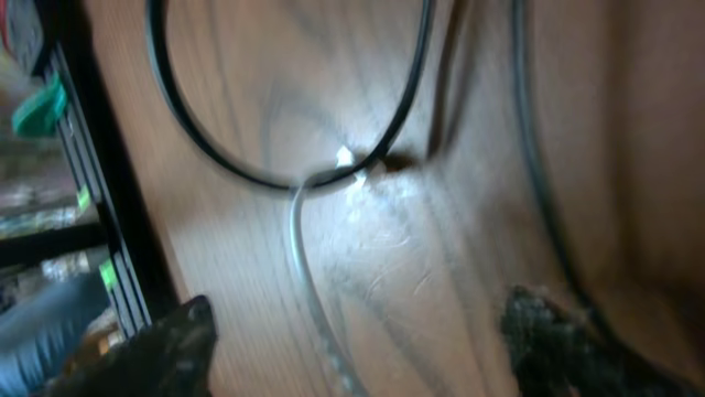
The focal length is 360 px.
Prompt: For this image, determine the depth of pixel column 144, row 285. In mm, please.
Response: 260 millimetres

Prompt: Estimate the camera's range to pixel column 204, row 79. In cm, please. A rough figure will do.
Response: 21 centimetres

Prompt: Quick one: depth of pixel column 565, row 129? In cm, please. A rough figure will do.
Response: 11 centimetres

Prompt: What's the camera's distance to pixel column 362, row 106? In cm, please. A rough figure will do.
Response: 15 centimetres

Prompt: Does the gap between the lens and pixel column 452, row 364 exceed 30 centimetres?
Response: No

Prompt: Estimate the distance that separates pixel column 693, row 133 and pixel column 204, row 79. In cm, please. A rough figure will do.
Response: 22 centimetres

